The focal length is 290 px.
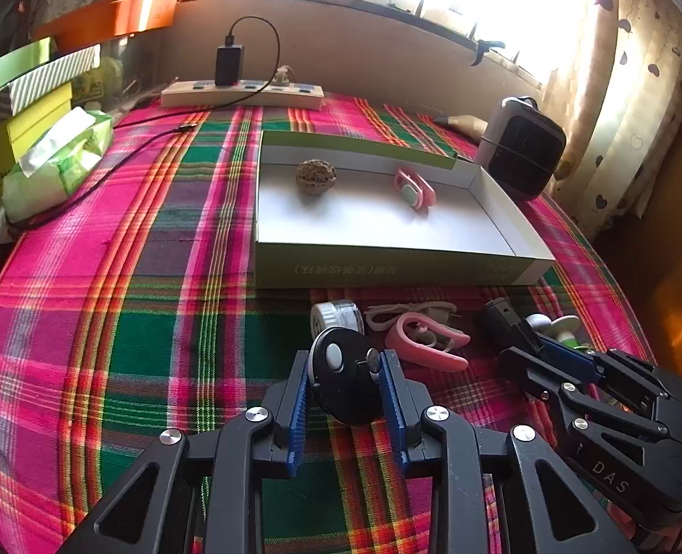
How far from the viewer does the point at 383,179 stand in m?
0.274

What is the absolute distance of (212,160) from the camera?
0.240 meters

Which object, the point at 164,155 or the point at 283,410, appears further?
the point at 164,155

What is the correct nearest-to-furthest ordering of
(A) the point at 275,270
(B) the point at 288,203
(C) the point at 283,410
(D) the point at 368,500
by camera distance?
(C) the point at 283,410 < (D) the point at 368,500 < (A) the point at 275,270 < (B) the point at 288,203

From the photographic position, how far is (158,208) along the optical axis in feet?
0.613

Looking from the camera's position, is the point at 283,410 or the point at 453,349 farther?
the point at 453,349

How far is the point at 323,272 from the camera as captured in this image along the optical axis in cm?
15.9

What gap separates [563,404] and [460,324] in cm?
9.2

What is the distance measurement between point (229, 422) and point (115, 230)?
0.586 feet

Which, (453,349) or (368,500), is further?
(453,349)

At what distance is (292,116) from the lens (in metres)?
0.353

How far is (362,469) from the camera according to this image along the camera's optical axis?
111 millimetres

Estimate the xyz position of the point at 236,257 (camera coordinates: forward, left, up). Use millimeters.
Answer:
(173, 65, 12)

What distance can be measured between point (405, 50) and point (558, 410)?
670mm

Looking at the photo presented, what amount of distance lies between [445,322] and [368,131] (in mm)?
317

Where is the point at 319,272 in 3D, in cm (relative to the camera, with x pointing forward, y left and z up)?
(15.8, 1.2, 0.2)

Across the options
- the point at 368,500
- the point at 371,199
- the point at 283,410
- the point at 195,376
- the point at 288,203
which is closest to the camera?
the point at 283,410

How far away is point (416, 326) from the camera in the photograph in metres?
0.154

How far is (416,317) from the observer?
152mm

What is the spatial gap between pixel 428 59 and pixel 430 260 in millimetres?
589

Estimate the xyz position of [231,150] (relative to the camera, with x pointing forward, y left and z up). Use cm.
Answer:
(25.8, 11.0, 12.8)

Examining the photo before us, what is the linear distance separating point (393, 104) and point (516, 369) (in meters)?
0.627

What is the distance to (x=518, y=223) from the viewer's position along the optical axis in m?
0.244
